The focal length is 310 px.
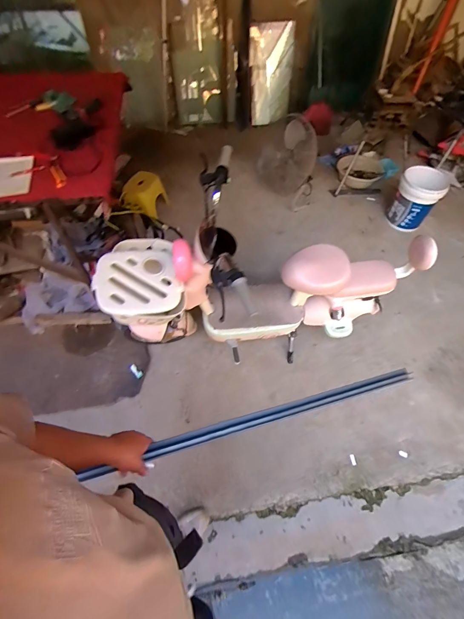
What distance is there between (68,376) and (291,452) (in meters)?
1.26

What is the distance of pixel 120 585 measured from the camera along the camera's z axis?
1.004ft

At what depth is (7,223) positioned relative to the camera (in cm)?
206.2

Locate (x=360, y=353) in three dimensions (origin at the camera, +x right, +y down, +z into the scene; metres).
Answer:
(0.723, 0.248, 1.758)

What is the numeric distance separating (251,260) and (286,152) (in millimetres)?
908

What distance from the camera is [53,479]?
0.29 m

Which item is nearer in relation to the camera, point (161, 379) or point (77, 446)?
point (77, 446)

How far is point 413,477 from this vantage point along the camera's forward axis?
57.13 inches

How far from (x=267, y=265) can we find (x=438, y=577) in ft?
5.60

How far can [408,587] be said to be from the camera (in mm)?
1286

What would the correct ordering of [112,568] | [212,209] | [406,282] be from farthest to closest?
[406,282], [212,209], [112,568]

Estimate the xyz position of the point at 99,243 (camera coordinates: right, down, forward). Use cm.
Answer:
(-89.0, -44.4, 209.6)

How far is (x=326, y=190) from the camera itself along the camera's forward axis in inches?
100.76

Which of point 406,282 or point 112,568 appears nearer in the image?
point 112,568

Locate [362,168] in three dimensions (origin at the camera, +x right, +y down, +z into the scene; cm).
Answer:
(105.7, -113.7, 252.2)

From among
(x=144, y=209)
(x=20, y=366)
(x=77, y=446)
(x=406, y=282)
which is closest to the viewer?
(x=77, y=446)

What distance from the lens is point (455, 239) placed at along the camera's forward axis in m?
2.19

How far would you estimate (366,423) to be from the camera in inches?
60.36

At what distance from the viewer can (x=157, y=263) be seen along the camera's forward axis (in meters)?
1.27

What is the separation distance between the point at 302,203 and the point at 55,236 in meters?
1.76

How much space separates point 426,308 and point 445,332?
0.574ft

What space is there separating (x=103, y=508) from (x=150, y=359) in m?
1.44

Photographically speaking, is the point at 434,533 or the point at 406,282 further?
the point at 406,282
